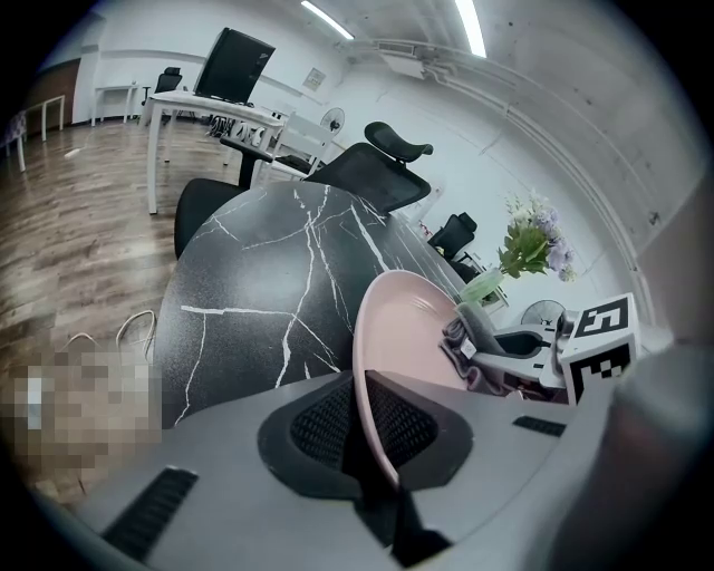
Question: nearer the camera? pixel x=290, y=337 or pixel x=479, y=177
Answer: Should be pixel x=290, y=337.

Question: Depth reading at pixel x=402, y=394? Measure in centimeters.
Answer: About 7.7 cm.

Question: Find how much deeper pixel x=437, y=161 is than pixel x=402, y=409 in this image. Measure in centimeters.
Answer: Roughly 221.6 cm.

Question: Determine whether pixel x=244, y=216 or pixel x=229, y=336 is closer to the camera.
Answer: Pixel x=229, y=336 is in front.

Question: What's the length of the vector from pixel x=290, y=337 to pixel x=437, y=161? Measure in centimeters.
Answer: Around 340.1 cm, point to point.

